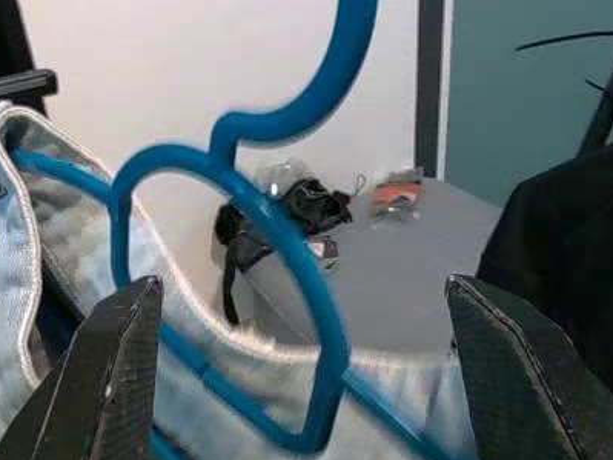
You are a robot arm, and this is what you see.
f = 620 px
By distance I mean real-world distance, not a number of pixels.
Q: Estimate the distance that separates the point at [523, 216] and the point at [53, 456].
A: 47.9 cm
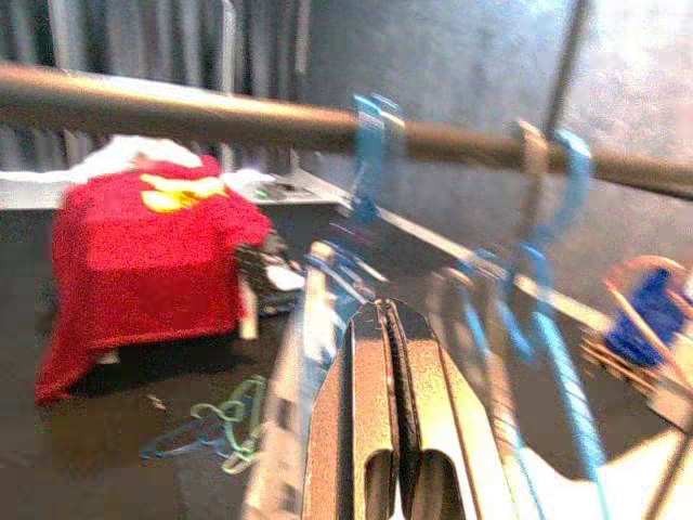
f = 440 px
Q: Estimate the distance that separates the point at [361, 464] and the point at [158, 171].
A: 165.0 cm
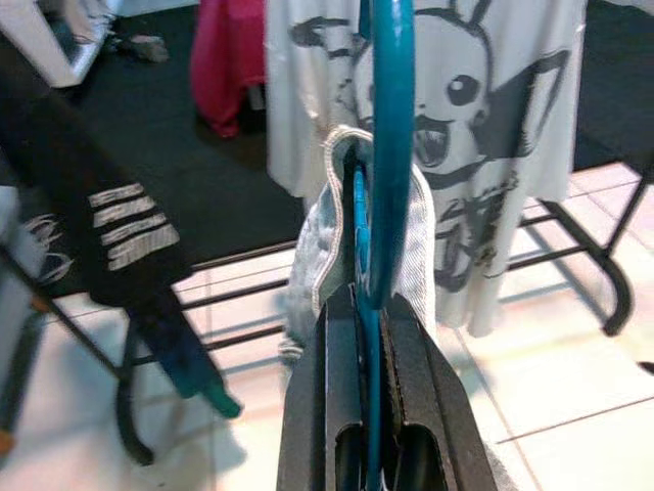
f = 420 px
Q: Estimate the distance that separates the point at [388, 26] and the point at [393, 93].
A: 1.0 cm
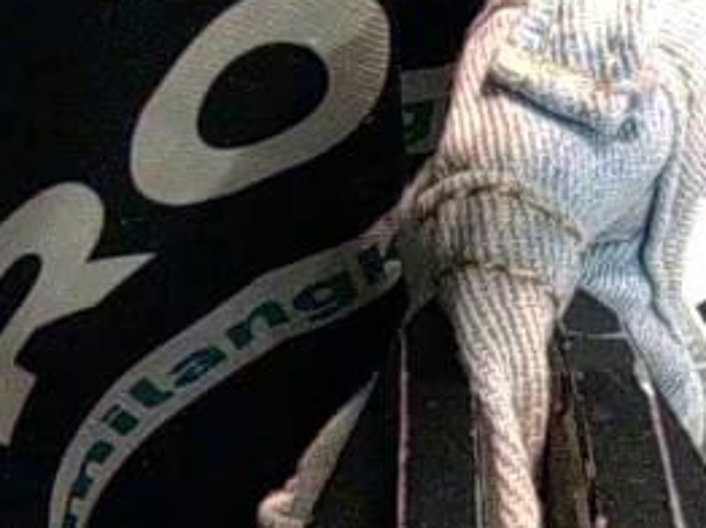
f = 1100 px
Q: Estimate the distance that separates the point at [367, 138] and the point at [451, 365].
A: 4.9 cm
